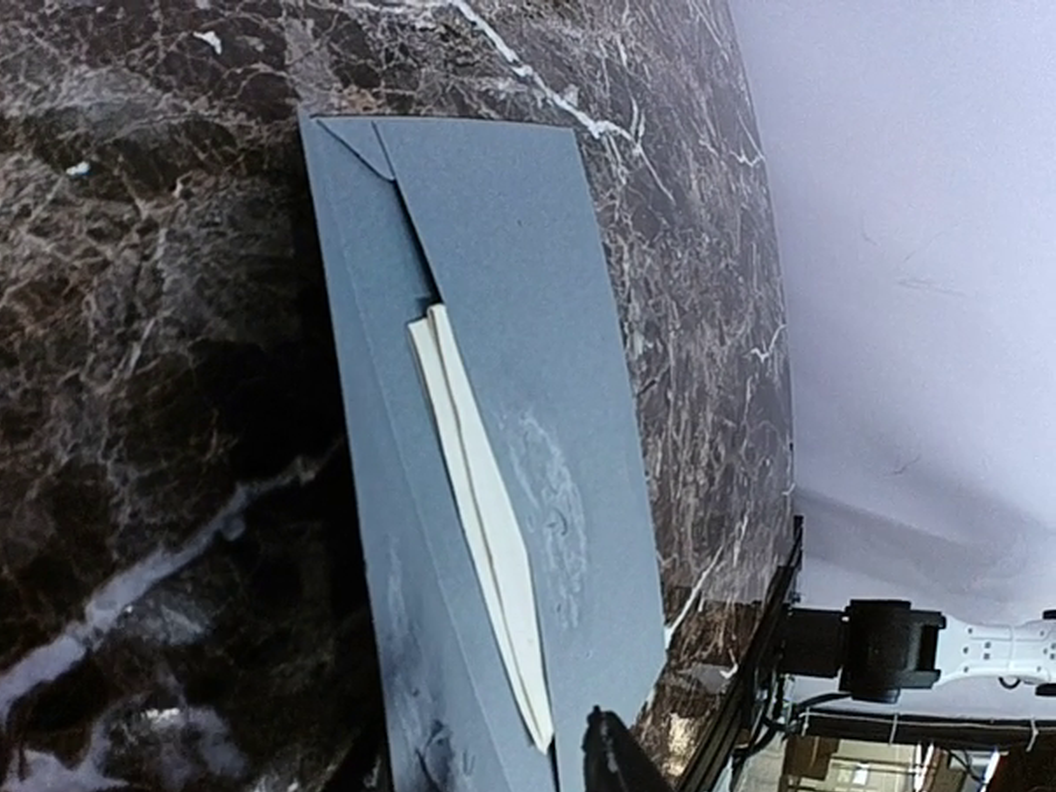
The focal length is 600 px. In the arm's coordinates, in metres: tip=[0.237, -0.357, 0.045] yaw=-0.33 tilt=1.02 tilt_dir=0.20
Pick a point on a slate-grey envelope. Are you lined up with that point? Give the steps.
Slate-grey envelope: pixel (466, 214)
Going straight down, the gripper lands at: (360, 695)
Gap right in the picture: about 0.034 m
Gap up in the picture: about 0.106 m
Picture right, in the arm's axes = (cos(yaw), sin(yaw)) = (cos(-0.33), sin(-0.33)) = (0.946, -0.324)
Picture up, in the arm's axes = (-sin(yaw), cos(yaw)) = (0.324, 0.946)
Move = gap right * picture right + gap up * picture up = 0.034 * (0.946, -0.324) + 0.106 * (0.324, 0.946) = (0.067, 0.089) m
Target = tip + move = (0.237, -0.357) + (0.067, 0.089) = (0.304, -0.268) m
Length of the move = sqrt(0.067^2 + 0.089^2) = 0.111 m
Lined up (within 0.02 m)? 0.111 >= 0.02, so no
